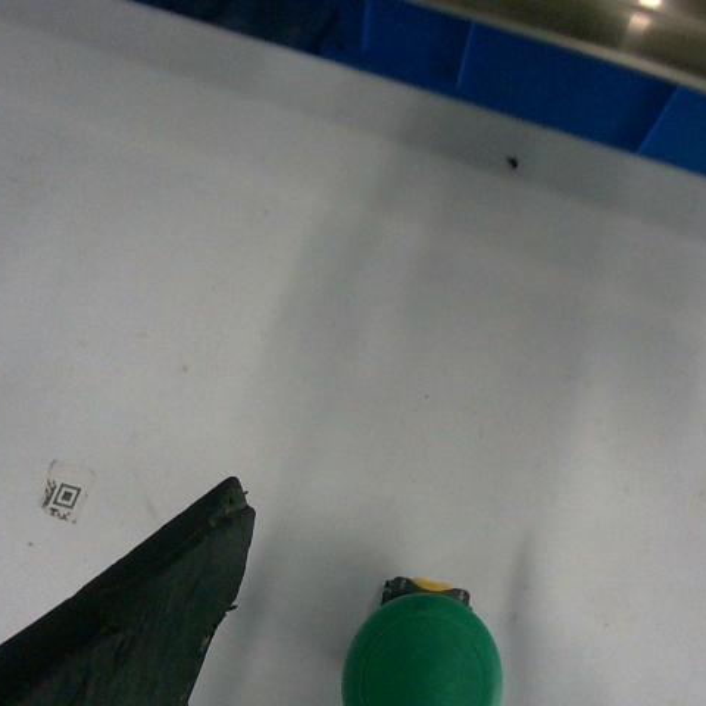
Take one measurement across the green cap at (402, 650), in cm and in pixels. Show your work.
Real span ≈ 3.5 cm
Endpoints: (349, 650), (496, 650)
Span in the image = 496 - 349 = 147 px
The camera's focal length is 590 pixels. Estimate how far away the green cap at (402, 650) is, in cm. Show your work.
Depth = focal length · real span / span in the image = 590 · 3.5 / 147 = 14.0 cm
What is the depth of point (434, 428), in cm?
23.7
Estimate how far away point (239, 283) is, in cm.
25.3
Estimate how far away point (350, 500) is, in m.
0.226
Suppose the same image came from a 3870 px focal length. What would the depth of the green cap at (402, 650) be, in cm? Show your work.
Depth = focal length · real span / span in the image = 3870 · 3.5 / 147 = 92.1 cm
